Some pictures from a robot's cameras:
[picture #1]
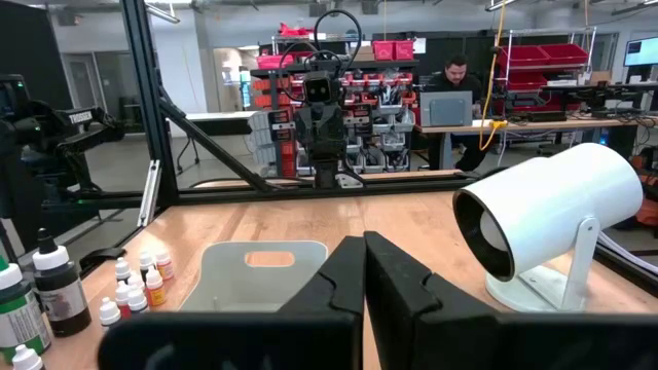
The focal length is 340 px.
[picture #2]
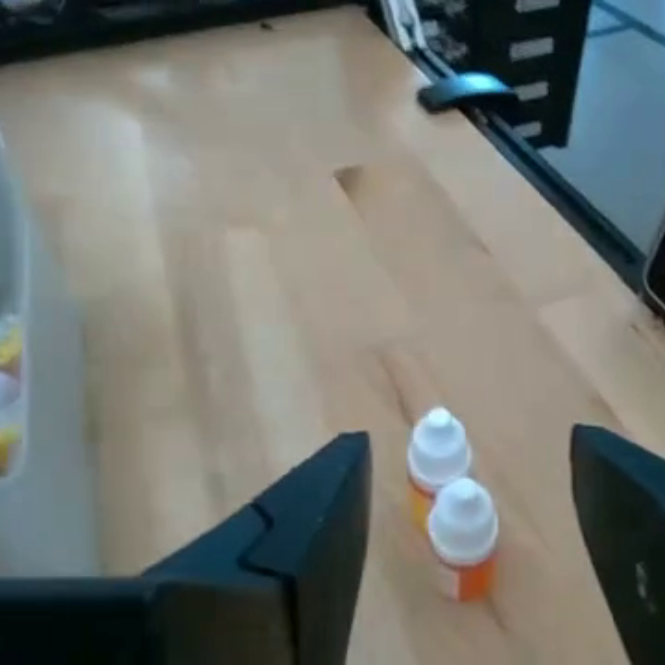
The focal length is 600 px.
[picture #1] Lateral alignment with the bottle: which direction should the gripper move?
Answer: Left
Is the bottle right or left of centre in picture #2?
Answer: Right
